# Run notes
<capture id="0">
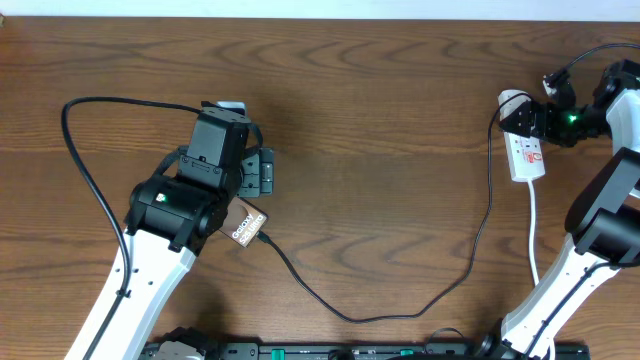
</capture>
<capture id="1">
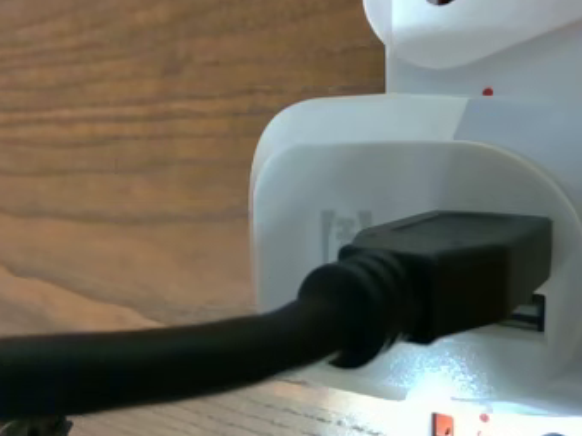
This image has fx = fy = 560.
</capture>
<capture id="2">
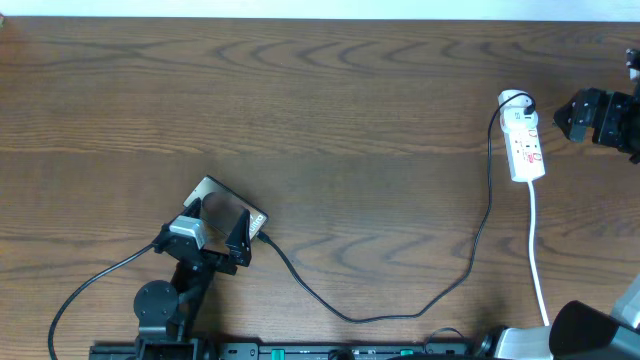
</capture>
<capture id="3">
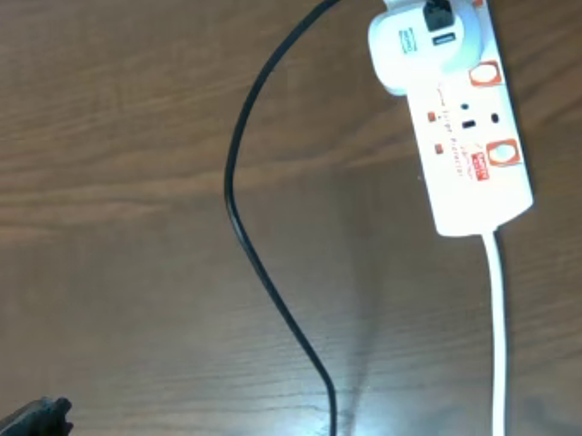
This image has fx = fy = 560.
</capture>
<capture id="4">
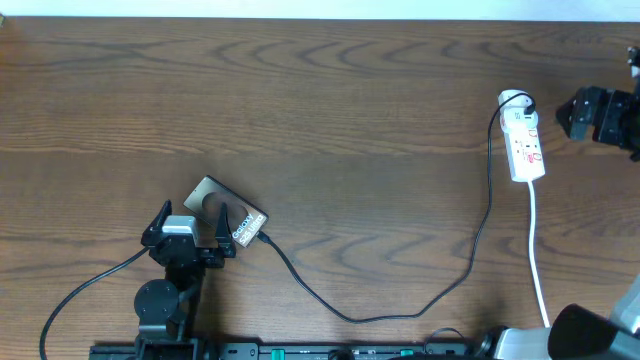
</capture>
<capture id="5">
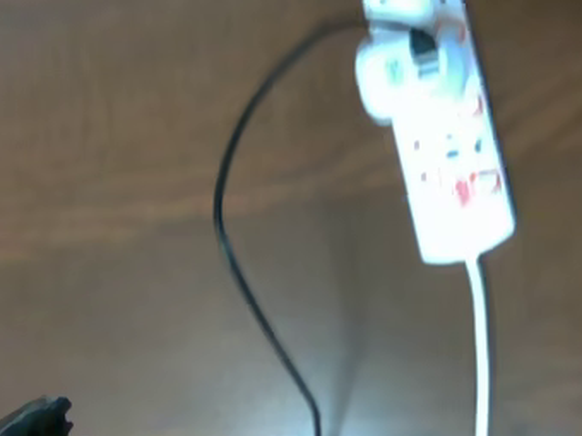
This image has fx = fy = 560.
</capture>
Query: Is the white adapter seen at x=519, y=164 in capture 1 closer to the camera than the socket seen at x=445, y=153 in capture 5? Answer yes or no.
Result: yes
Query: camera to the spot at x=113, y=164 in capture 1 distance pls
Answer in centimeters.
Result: 19.9 cm
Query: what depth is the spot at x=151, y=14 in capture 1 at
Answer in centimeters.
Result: 18.0 cm
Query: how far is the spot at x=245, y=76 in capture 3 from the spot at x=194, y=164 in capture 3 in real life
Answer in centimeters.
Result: 8.0 cm
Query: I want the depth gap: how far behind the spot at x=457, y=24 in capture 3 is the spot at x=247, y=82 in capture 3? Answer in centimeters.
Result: 9.8 cm
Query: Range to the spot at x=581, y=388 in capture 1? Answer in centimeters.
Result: 7.1 cm
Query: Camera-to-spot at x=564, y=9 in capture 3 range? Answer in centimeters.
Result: 37.2 cm
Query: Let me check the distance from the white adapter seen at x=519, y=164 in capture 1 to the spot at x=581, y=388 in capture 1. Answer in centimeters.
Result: 3.1 cm
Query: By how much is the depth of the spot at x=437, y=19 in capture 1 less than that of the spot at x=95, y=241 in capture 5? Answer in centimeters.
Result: 36.1 cm
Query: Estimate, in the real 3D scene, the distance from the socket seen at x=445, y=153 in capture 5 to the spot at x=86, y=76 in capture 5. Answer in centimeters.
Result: 30.2 cm
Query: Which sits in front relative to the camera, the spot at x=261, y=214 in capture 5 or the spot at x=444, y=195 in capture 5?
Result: the spot at x=444, y=195 in capture 5
